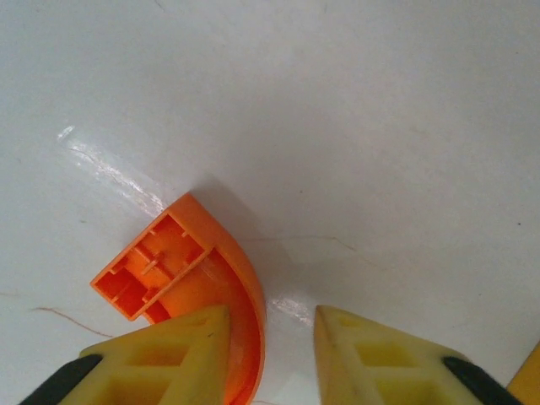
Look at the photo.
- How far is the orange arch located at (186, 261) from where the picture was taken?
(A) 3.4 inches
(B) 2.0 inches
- A
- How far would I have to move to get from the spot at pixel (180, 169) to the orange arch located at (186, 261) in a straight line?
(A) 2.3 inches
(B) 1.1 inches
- B
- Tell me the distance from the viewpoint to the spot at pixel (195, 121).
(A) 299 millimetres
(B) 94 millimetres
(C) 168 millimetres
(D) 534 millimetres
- B
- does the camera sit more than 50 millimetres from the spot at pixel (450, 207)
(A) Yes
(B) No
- A
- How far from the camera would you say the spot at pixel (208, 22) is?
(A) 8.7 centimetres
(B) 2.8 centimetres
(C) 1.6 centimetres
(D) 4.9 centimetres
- A
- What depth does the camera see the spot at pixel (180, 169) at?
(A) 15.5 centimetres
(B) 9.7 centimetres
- B
